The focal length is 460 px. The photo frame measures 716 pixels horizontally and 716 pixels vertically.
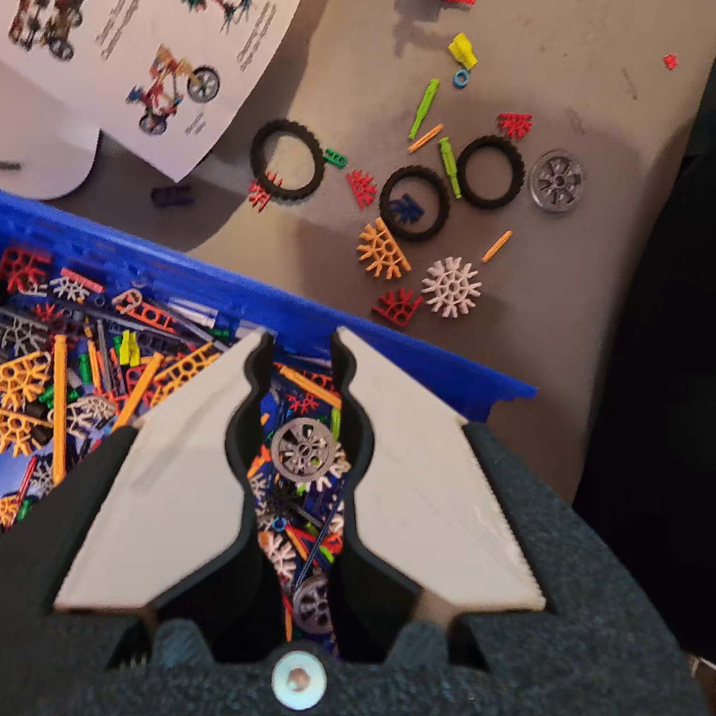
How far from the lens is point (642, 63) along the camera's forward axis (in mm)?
344

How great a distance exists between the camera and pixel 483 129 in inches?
12.41

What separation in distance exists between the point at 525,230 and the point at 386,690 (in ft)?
1.045

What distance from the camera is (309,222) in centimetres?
28.7

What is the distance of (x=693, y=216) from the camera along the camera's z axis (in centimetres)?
31.2

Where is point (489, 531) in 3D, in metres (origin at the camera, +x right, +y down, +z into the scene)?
(0.020, 0.027, 0.075)

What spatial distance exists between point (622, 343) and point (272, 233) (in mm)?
243

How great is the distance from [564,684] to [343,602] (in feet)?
0.835

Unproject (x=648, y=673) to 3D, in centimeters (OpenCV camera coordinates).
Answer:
(3.4, 3.8, 5.8)

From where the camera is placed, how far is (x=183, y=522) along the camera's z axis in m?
0.070

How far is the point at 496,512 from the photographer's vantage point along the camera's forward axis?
78 millimetres

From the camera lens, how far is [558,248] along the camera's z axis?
333mm

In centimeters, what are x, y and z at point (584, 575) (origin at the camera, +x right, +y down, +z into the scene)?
(3.2, 3.1, 6.9)

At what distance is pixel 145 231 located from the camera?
26.1cm

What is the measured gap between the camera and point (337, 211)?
0.291 m
